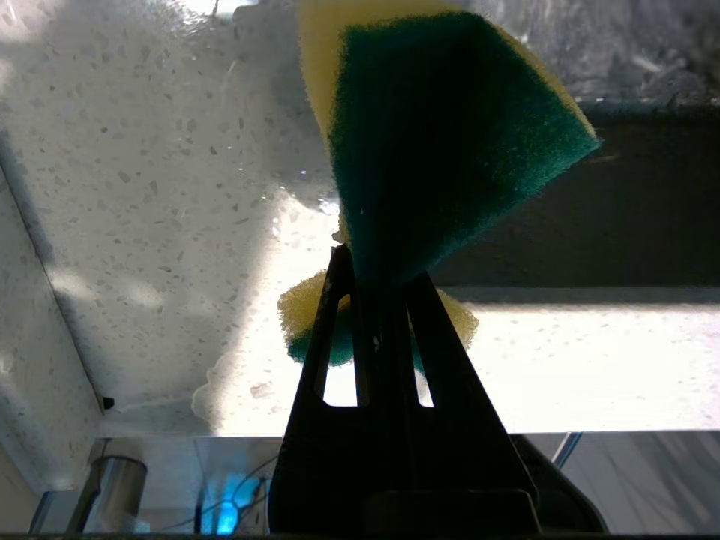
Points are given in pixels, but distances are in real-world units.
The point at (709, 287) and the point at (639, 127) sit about seven inches from each other.
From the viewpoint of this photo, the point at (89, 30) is five inches away.
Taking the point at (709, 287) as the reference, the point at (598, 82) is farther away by five inches.
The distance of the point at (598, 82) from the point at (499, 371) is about ten inches.
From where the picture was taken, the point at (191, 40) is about six inches away.
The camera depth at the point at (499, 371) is ten inches.
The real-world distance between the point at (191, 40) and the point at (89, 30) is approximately one inch.
